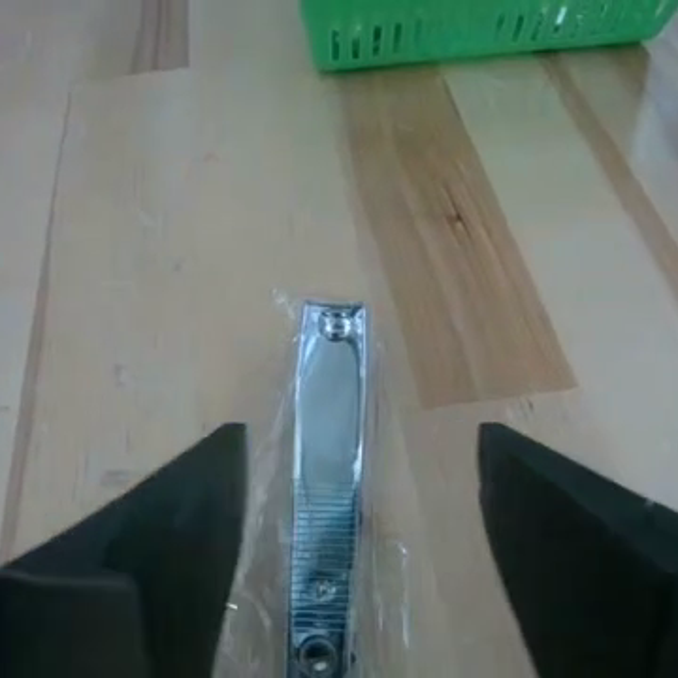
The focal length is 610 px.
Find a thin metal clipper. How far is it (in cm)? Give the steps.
Position in the image: (332, 360)
Endpoints: (294, 490), (360, 492)
Span in pixels = √((360 - 294)² + (492 - 490)²) = 66 px
Real span ≈ 1.4 cm
Distance from the camera = focal length · real span / span in pixels = 610 · 1.4 / 66 = 12.9 cm
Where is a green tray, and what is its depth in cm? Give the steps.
Position in the image: (370, 34)
Endpoints: (309, 34), (654, 34)
Span in pixels = 654 - 309 = 345 px
Real span ≈ 12.2 cm
Distance from the camera = focal length · real span / span in pixels = 610 · 12.2 / 345 = 21.6 cm
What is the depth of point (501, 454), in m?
0.093
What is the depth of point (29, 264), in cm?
17.4
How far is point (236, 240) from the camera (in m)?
0.176
